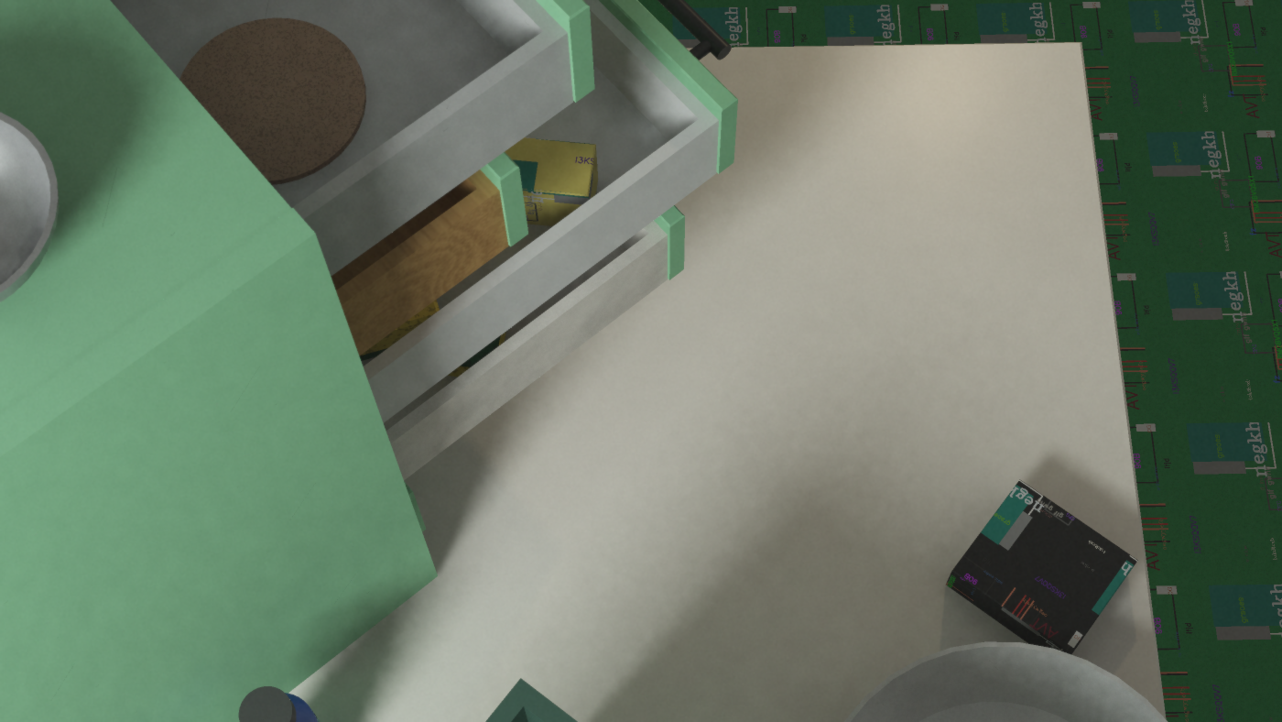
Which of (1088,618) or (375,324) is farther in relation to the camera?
(1088,618)

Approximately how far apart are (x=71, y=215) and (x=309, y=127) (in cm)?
14.8

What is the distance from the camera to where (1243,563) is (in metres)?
2.08

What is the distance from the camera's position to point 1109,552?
119.7cm

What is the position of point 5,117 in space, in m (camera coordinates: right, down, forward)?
(-0.263, -0.101, 0.786)

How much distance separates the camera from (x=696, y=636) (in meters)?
1.21

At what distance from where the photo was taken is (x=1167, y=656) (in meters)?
2.04

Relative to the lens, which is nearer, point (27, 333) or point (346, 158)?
point (27, 333)

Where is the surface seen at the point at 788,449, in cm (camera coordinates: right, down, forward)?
(9.8, 5.9, 126.1)

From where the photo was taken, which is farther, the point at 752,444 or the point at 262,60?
the point at 752,444

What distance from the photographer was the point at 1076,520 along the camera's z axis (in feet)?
3.96

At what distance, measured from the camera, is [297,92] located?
36.43 inches

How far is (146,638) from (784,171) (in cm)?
58.0

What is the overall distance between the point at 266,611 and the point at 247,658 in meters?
0.05

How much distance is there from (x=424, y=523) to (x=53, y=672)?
341 millimetres

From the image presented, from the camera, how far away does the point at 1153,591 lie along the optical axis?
206.8 centimetres

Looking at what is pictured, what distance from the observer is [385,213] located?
883 millimetres
